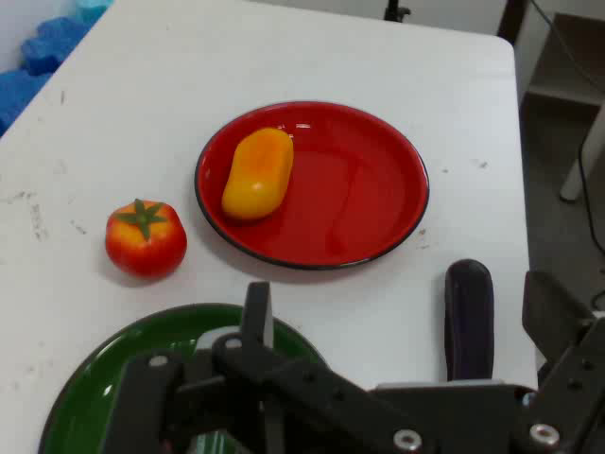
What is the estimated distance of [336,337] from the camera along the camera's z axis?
0.502m

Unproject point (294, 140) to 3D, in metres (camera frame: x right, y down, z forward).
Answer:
(-0.010, -0.100, 0.662)

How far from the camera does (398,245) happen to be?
1.723 feet

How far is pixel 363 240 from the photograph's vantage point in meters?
0.566

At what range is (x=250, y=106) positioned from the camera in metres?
0.724

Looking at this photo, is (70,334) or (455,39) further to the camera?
(455,39)

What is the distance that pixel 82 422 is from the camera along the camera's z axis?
0.428 meters

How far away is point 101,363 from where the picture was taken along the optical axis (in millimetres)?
451

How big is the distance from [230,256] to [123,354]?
145 millimetres

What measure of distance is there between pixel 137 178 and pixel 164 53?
24.7 cm

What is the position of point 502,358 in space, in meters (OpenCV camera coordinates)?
(0.169, 0.113, 0.488)

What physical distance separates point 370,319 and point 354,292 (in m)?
0.031

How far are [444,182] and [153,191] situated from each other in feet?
1.046

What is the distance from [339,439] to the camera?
3.89 inches

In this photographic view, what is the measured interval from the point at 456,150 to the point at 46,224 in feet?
1.496

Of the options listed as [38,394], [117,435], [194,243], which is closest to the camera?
[117,435]

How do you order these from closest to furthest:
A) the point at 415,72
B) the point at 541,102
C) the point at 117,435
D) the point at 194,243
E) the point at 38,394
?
the point at 117,435, the point at 38,394, the point at 194,243, the point at 415,72, the point at 541,102

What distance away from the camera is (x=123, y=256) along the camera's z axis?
50.2cm

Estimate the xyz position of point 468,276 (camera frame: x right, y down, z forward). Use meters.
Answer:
(0.142, 0.043, 0.492)

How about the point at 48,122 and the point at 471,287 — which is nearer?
the point at 471,287

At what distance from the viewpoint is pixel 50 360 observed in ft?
1.590

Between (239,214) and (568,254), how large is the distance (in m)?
1.336
